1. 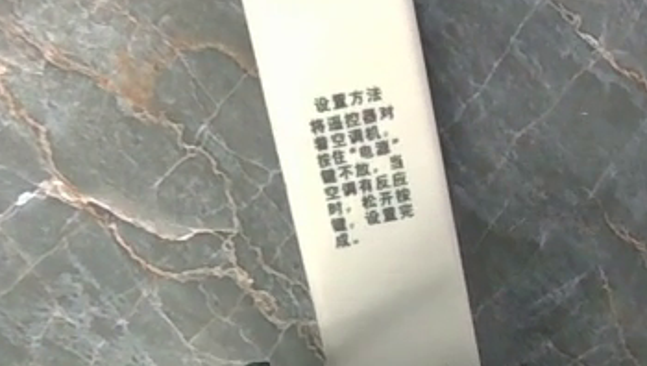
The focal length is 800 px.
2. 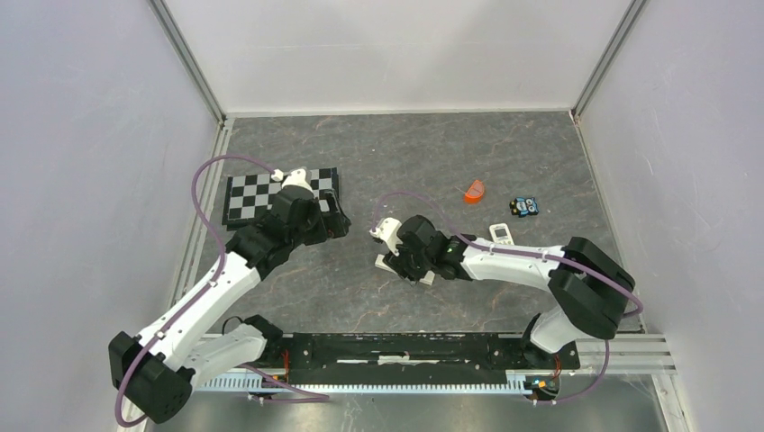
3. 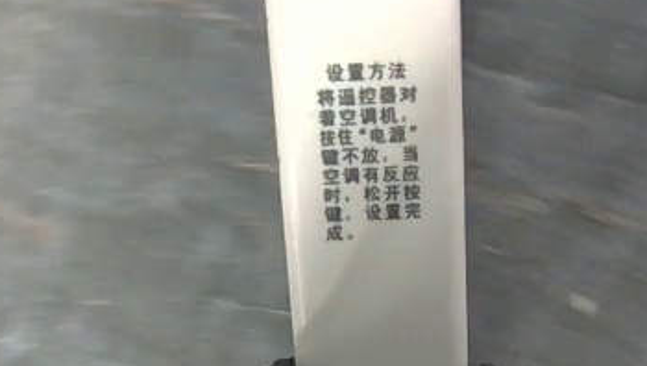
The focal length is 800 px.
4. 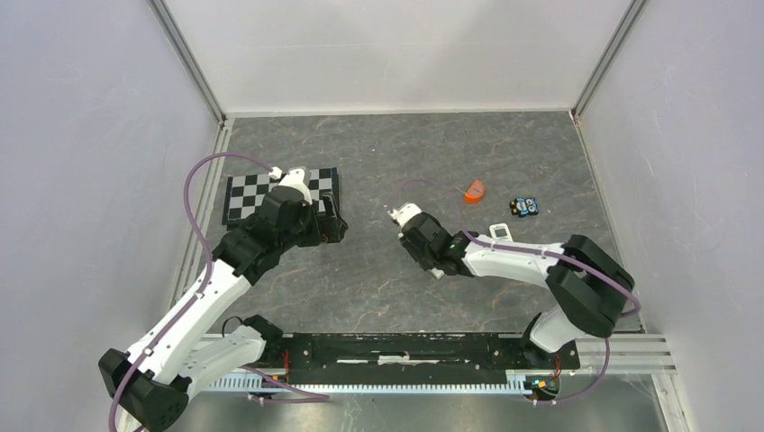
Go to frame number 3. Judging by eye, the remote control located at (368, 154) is 127 mm from the camera.
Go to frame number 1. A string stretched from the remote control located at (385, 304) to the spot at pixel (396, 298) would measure 2 mm.
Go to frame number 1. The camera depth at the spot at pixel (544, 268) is 169 mm.
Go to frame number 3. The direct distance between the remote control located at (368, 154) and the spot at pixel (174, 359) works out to 68 mm.
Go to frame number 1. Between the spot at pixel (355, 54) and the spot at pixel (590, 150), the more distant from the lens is the spot at pixel (590, 150).
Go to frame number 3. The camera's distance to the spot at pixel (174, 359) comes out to 167 mm.
